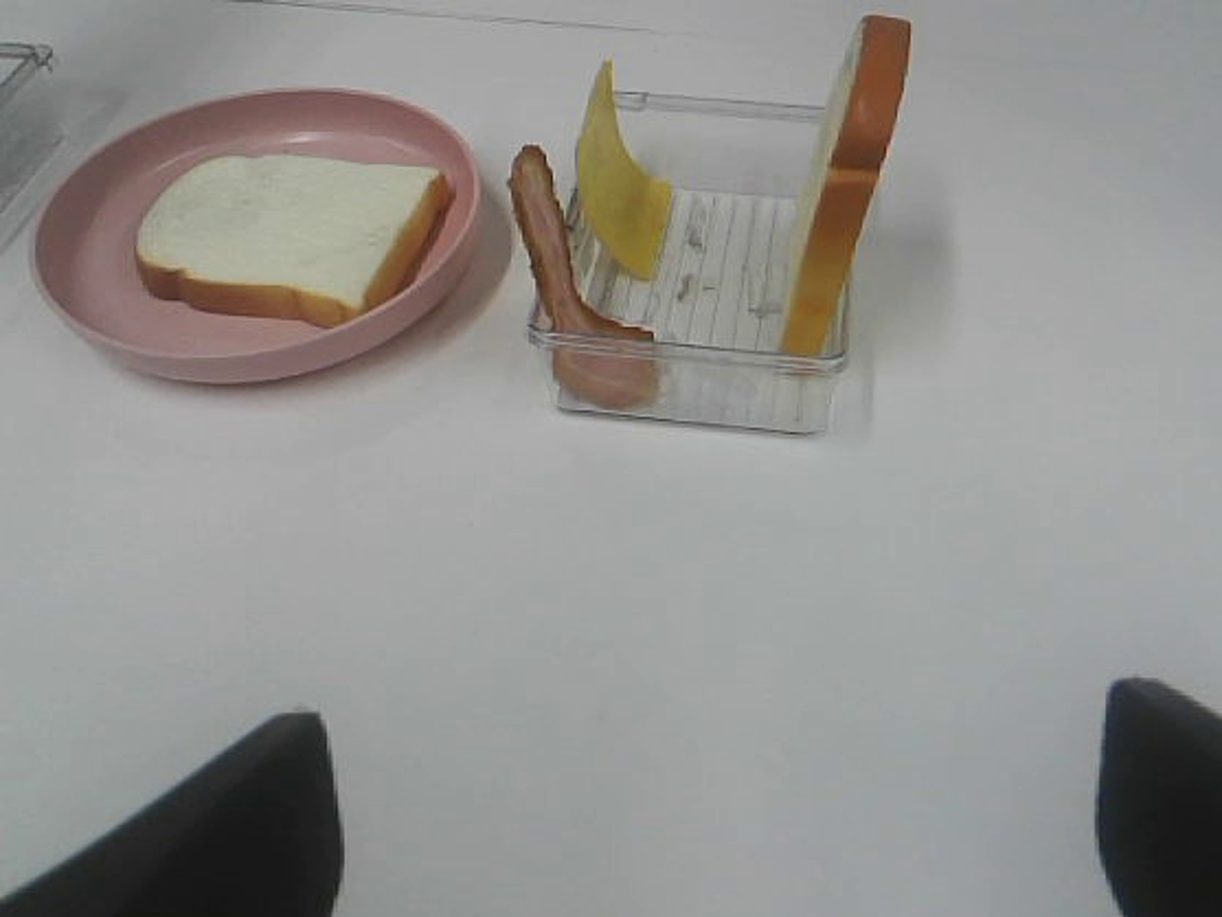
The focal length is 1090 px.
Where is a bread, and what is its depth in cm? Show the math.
Pixel: (275, 235)
Opposite edges: (140, 224), (422, 251)
Apparent span = √((422 − 140)² + (251 − 224)²) = 283 px
True span ≈ 13.0 cm
Depth = focal length × true span ÷ apparent span = 1090 × 13.0 ÷ 283 = 50.1 cm
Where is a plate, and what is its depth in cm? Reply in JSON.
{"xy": [84, 240], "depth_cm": 53.2}
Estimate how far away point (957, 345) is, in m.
0.516
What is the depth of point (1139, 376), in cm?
50.4
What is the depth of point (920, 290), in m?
0.540
